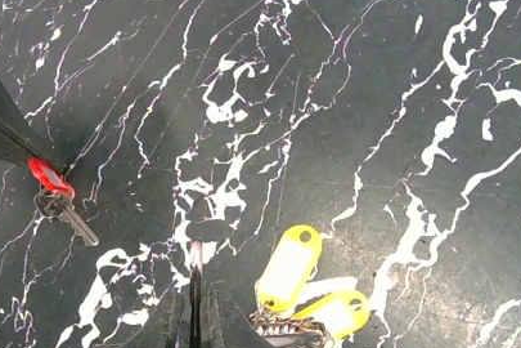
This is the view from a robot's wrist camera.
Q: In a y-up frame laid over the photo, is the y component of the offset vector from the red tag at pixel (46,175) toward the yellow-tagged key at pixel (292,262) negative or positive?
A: Negative
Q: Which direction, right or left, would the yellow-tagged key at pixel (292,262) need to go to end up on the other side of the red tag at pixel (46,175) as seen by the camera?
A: Left
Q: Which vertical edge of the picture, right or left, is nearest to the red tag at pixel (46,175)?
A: Left
